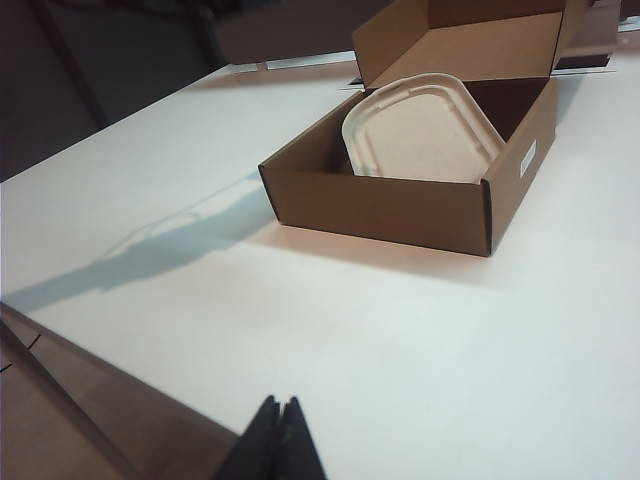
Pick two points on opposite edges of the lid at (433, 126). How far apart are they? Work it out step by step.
Physical size: about 14.9 cm
Endpoints: (344, 121), (496, 131)
Size in pixels = sqrt((496 - 344)^2 + (131 - 121)^2) = 152 px
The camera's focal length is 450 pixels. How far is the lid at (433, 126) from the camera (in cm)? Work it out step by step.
Depth = focal length * physical size / size in pixels = 450 * 14.9 / 152 = 44.1 cm
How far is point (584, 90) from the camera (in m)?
0.506
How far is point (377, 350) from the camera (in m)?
0.281
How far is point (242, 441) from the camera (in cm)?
8.3
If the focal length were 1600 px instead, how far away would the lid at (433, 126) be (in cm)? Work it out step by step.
Depth = focal length * physical size / size in pixels = 1600 * 14.9 / 152 = 156.8 cm
